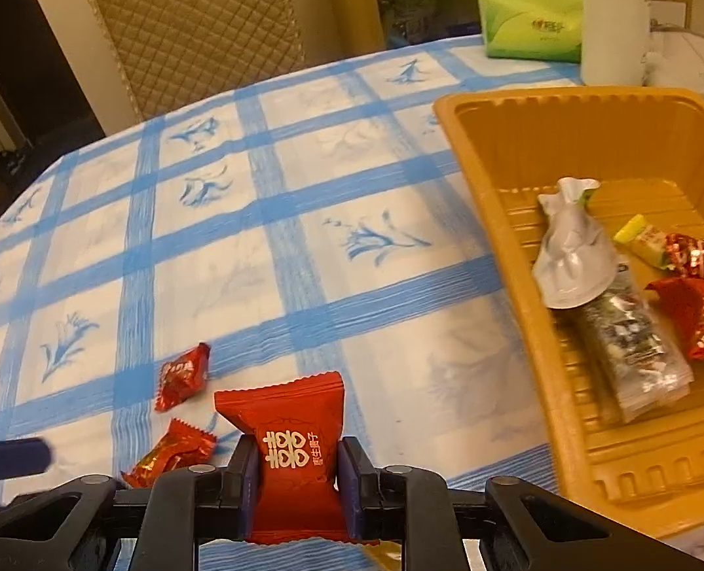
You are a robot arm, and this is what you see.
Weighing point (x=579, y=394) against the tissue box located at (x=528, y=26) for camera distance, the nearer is point (x=579, y=394).
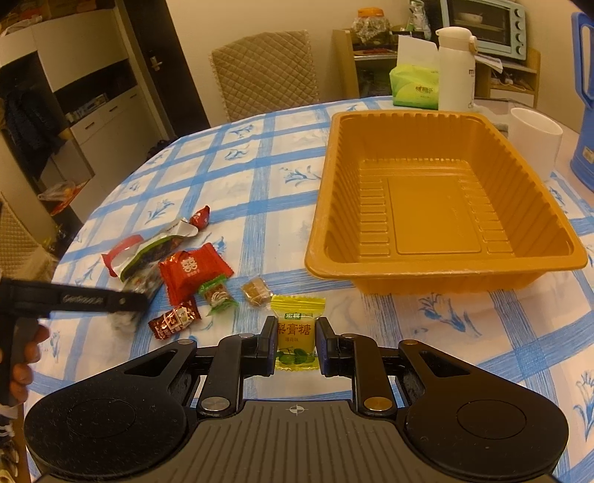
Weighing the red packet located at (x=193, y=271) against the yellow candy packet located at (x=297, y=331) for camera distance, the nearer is the yellow candy packet.
